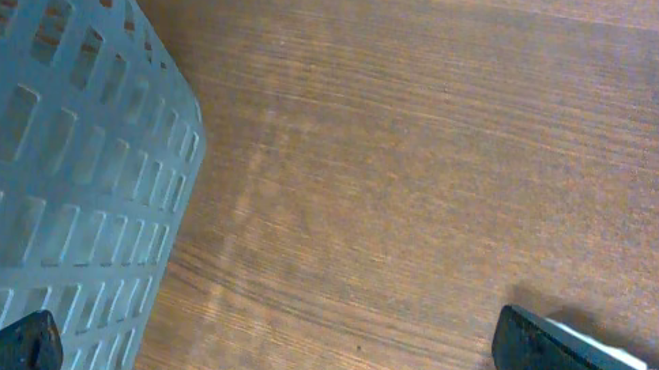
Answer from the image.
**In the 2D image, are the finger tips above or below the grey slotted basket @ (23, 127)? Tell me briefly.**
The finger tips appear below the grey slotted basket @ (23, 127) in the 2D image.

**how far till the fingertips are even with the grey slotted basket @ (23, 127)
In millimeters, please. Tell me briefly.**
Roughly 78 millimetres ahead of the tips.

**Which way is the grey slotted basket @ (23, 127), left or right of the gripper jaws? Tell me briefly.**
Easy: left.

